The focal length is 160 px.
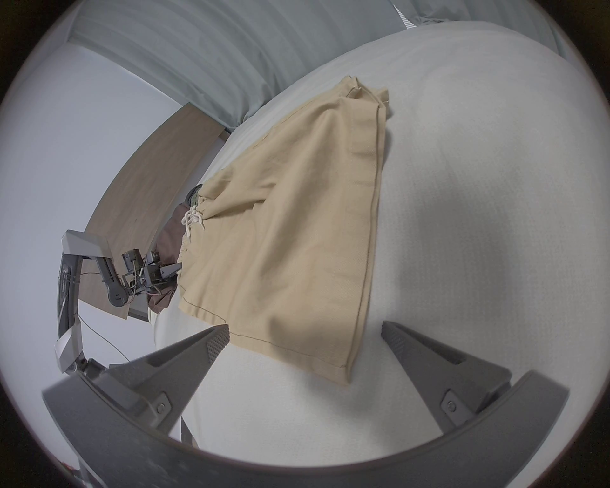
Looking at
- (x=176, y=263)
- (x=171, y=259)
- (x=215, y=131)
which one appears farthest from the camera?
(x=215, y=131)

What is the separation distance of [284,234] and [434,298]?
10.2 centimetres

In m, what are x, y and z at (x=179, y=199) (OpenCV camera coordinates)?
(-0.777, -0.278, 0.855)

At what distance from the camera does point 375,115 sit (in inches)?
3.99

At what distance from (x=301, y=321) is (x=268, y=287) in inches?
1.60

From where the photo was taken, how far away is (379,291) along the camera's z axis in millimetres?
78

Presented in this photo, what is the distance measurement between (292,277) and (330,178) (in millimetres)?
83

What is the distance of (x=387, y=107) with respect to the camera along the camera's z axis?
0.119m

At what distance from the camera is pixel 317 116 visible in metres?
0.122

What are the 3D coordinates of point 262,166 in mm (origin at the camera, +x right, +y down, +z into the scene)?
(-44, -82, 162)

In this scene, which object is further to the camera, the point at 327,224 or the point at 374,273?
the point at 327,224

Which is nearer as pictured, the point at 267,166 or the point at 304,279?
the point at 304,279

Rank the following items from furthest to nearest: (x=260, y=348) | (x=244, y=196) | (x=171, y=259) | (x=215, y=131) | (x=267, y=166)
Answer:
(x=215, y=131)
(x=171, y=259)
(x=244, y=196)
(x=267, y=166)
(x=260, y=348)

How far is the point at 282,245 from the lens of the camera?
125mm

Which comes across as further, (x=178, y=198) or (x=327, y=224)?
(x=178, y=198)

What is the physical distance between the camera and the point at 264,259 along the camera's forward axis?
0.124 metres

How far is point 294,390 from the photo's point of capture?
0.261ft

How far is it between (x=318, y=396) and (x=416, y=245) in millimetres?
97

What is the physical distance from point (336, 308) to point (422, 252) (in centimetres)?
5.4

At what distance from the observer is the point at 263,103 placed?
0.924 meters

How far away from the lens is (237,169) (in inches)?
8.30

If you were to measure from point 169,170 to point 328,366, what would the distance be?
49.24 inches

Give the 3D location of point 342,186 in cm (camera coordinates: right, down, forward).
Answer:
(3.0, -4.6, 12.4)
